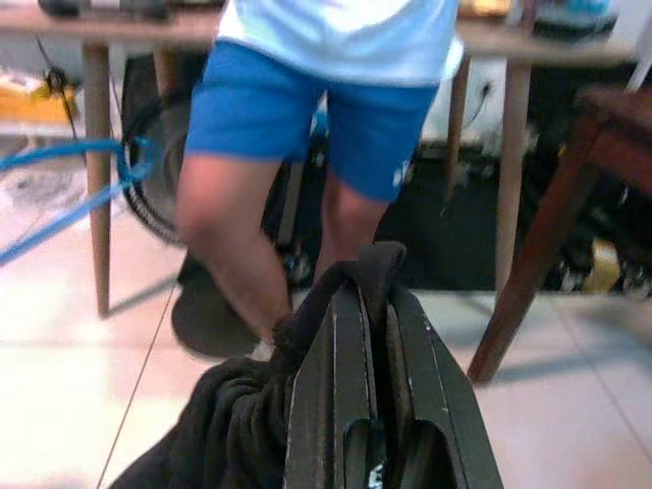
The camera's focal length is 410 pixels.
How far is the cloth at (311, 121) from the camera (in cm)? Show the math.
Real size: about 33.2 cm
Edge pixels: (193, 94), (416, 145)
Apparent size = sqrt((416 - 193)^2 + (145 - 94)^2) = 229 px
Distance = focal length * real size / apparent size = 410 * 33.2 / 229 = 59.4 cm
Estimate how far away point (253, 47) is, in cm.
53.7
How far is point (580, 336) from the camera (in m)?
1.083
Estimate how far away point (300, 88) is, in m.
0.561
